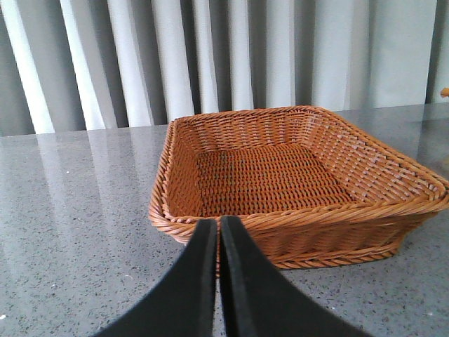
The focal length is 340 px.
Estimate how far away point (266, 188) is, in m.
0.41
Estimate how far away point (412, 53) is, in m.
0.72
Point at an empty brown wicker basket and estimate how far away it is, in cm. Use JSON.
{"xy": [295, 211], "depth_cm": 24.4}
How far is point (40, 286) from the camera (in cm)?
29.0
